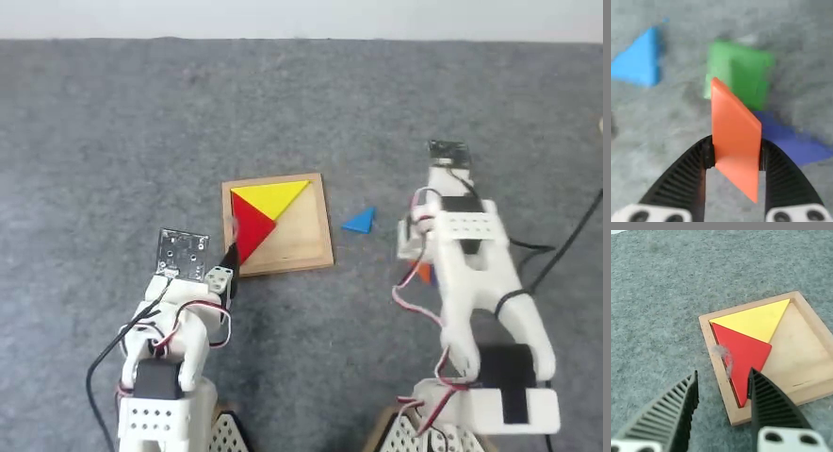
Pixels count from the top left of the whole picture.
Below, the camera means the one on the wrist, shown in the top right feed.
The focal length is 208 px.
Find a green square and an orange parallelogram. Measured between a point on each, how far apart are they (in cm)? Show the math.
Green square: at (743, 74), depth: about 12.1 cm
Orange parallelogram: at (734, 138), depth: about 11.5 cm
Offset across the image: about 3.7 cm
Depth offset = 12.1 - 11.5 = 0.6 cm
Total distance = sqrt(offset across the image^2 + depth offset^2) = sqrt(3.7^2 + 0.6^2) = 3.7 cm
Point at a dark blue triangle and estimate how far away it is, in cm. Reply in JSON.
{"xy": [797, 145], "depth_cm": 14.0}
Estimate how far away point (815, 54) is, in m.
0.123
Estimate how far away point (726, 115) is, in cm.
11.0
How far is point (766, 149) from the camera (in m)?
0.116
